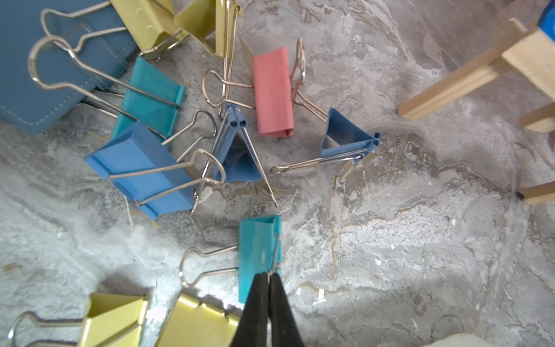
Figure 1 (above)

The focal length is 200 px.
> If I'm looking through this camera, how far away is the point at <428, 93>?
17.3 centimetres.
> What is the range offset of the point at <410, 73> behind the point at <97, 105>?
7.5 centimetres.
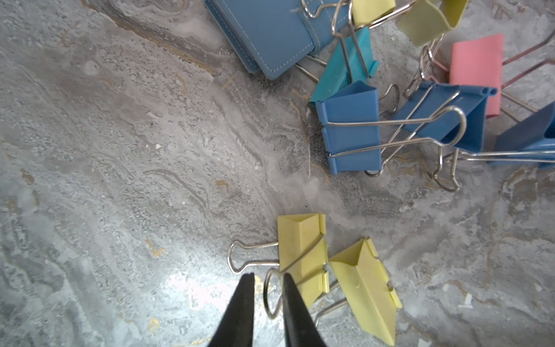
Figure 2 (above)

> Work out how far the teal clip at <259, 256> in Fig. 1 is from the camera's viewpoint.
13.5 centimetres.
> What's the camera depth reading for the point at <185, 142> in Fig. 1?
14.2 centimetres.
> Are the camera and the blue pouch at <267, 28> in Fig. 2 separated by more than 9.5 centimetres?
Yes.
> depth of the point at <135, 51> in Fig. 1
12.7 centimetres.
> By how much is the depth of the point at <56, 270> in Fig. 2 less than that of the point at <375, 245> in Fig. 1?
5.3 centimetres.
